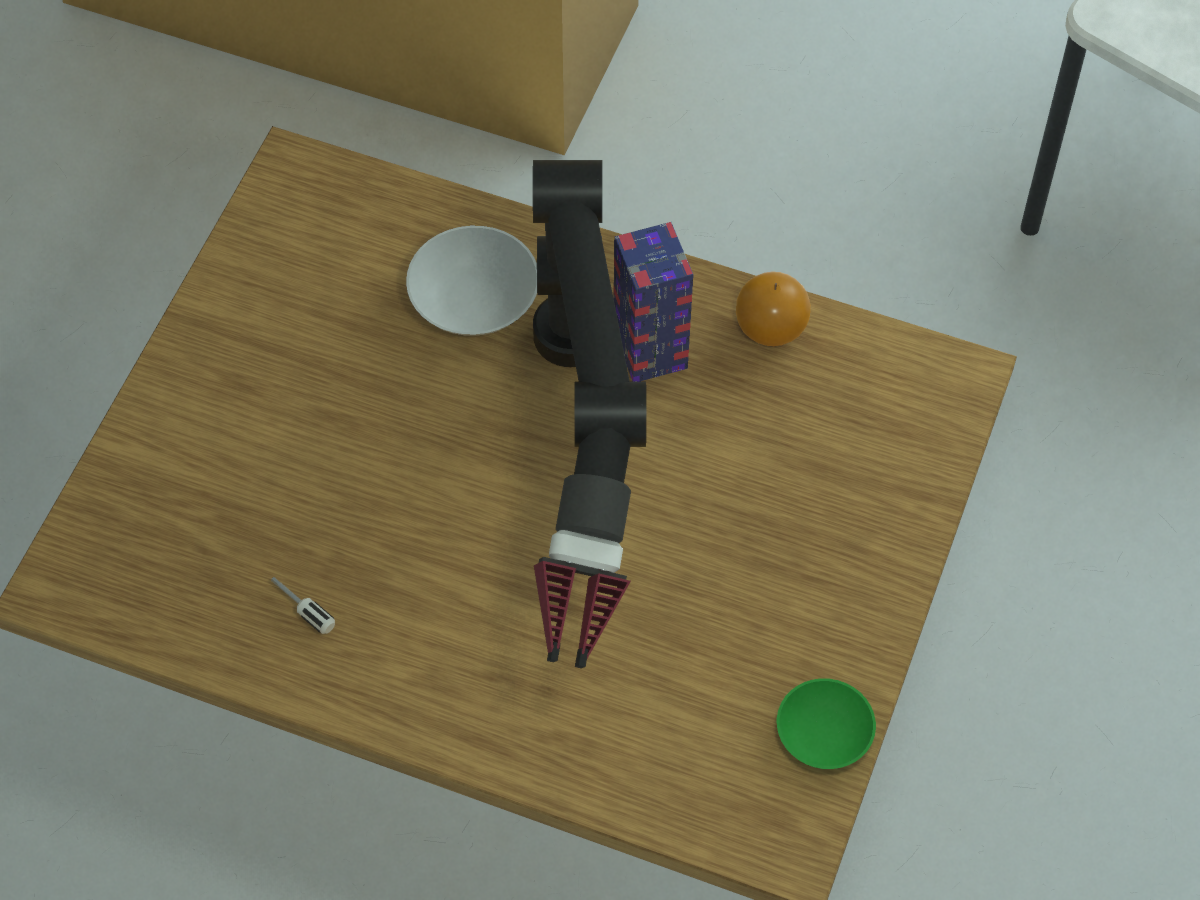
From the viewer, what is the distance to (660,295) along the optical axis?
8.418 ft

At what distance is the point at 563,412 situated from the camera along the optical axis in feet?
8.785

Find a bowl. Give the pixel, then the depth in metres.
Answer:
(472, 280), 2.766 metres

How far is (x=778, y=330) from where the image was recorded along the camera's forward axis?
8.763 ft

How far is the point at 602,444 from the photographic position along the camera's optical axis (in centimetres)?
232.8

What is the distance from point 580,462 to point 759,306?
0.422 metres

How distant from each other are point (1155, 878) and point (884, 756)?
37.3 centimetres

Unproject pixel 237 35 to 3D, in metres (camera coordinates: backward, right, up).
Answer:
(-3.700, -0.557, 0.637)

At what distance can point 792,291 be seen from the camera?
2673 mm

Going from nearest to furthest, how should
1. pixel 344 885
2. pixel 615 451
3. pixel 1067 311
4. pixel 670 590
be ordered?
pixel 615 451
pixel 670 590
pixel 344 885
pixel 1067 311

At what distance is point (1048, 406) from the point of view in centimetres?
341.7

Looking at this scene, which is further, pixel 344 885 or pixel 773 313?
pixel 344 885

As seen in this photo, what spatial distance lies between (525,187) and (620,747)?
53.26 inches

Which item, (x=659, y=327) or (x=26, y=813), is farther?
(x=26, y=813)

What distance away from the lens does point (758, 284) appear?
8.788ft

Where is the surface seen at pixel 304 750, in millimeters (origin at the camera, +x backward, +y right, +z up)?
(-3139, -385, -392)

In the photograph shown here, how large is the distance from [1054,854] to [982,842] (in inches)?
3.61

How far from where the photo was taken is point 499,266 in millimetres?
2769
